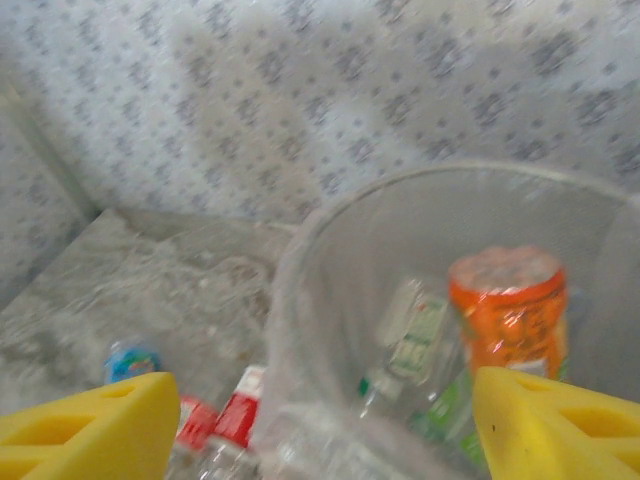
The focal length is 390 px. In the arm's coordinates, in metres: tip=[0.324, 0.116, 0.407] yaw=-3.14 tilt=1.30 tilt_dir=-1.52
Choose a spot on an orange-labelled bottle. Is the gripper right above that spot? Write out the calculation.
Orange-labelled bottle: pixel (510, 310)
Where the gripper would land: below the picture
Error right in the picture ~ 0.083 m
Error up in the picture ~ 0.080 m
Picture right, in the arm's axes = (cos(yaw), sin(yaw)) = (cos(-3.14), sin(-3.14)) = (-1.000, -0.002)
Picture up, in the arm's axes = (-sin(yaw), cos(yaw)) = (0.002, -1.000)
Move = error right * picture right + error up * picture up = 0.083 * (-1.000, -0.002) + 0.080 * (0.002, -1.000) = (-0.083, -0.080) m
New position = tip + move = (0.324, 0.116) + (-0.083, -0.080) = (0.241, 0.036) m
Length of the move = sqrt((-0.083)**2 + (-0.080)**2) = 0.115 m
Lined up (within 0.02 m)? 0.115 >= 0.02, so no
